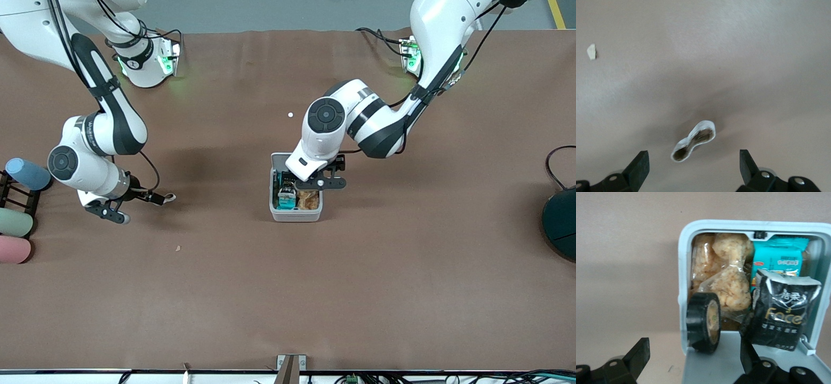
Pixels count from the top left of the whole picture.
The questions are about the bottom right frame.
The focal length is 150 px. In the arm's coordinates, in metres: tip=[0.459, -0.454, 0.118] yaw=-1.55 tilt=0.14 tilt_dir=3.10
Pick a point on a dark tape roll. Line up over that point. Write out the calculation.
Dark tape roll: pixel (703, 322)
Spot straight below the gripper: (695, 348)
Offset right in the image ≈ 0.010 m
Offset up in the image ≈ 0.036 m
Image right, in the arm's axes = (cos(yaw), sin(yaw)) = (cos(-1.55), sin(-1.55)) = (0.021, -1.000)
Image up, in the arm's axes = (-sin(yaw), cos(yaw)) = (1.000, 0.021)
Move = offset right × image right + offset up × image up = 0.010 × (0.021, -1.000) + 0.036 × (1.000, 0.021) = (0.036, -0.009) m
Goal = tip + move = (0.459, -0.454) + (0.036, -0.009) = (0.495, -0.463) m
Distance to move = √(0.036² + (-0.009)²) = 0.037 m
Lined up already (within 0.02 m)? 0.037 ≥ 0.02, so no
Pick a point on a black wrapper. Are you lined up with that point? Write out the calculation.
Black wrapper: pixel (785, 311)
Spot straight below the gripper: (695, 348)
Offset right in the image ≈ 0.086 m
Offset up in the image ≈ 0.044 m
Image right, in the arm's axes = (cos(yaw), sin(yaw)) = (cos(-1.55), sin(-1.55)) = (0.021, -1.000)
Image up, in the arm's axes = (-sin(yaw), cos(yaw)) = (1.000, 0.021)
Move = offset right × image right + offset up × image up = 0.086 × (0.021, -1.000) + 0.044 × (1.000, 0.021) = (0.046, -0.085) m
Goal = tip + move = (0.459, -0.454) + (0.046, -0.085) = (0.505, -0.539) m
Distance to move = √(0.046² + (-0.085)²) = 0.097 m
Lined up (within 0.02 m)? 0.097 ≥ 0.02, so no
